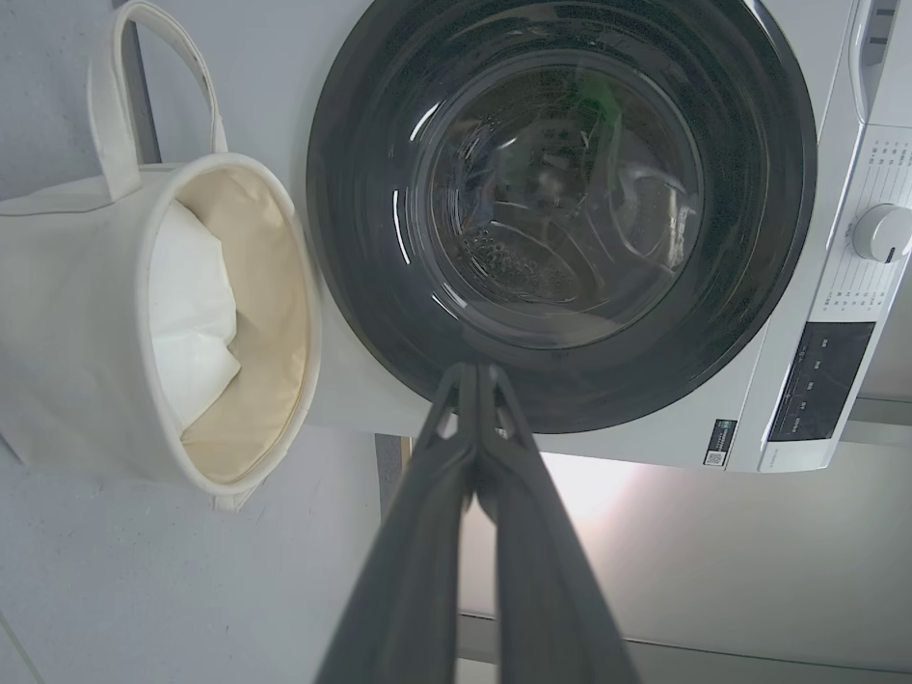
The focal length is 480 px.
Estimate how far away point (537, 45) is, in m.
0.442
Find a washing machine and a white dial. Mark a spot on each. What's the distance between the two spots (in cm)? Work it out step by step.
Washing machine: at (609, 174), depth ≈ 48.9 cm
White dial: at (888, 227), depth ≈ 43.7 cm
Gap in the image plane ≈ 26.1 cm
Depth gap = 48.9 - 43.7 = 5.2 cm
Total distance = √(gap in the image plane² + depth gap²) = √(26.1² + 5.2²) = 26.6 cm
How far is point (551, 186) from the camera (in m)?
0.507
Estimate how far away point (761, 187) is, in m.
0.426
